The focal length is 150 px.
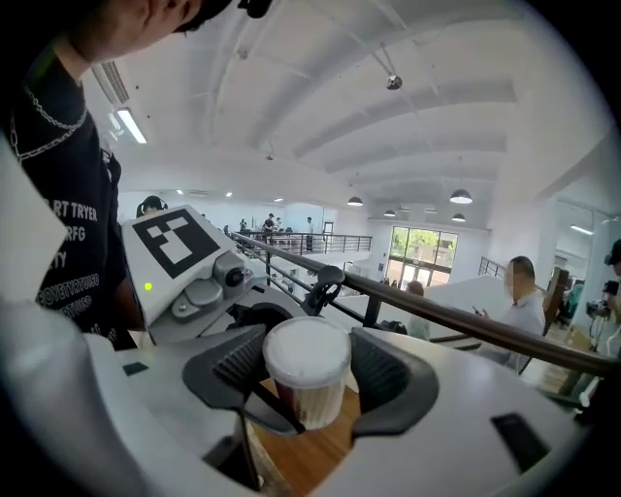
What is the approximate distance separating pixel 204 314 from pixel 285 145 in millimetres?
4907

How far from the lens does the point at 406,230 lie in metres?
6.295

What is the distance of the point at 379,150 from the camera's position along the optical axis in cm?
329.6

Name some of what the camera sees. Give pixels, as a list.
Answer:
- white lid (308, 352)

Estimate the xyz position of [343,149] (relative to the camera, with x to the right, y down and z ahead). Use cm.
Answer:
(95.6, -299.5, 358.9)

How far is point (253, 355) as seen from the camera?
7.3 cm

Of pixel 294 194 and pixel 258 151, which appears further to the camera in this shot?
pixel 294 194

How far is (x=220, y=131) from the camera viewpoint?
266.7 cm

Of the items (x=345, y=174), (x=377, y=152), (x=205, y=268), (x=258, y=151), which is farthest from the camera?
(x=345, y=174)

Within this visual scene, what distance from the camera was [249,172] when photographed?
4.326 m

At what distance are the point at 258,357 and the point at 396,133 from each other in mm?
4236

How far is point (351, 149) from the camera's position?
356.2 cm

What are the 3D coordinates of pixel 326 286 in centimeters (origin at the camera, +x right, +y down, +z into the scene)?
(7.5, 15.0, 66.4)

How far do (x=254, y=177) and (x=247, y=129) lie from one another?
1.770m

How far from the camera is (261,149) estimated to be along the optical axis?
3.741 metres

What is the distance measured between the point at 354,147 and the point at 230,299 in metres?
4.643

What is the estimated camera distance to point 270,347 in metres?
0.078

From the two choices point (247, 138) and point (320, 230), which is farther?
point (320, 230)
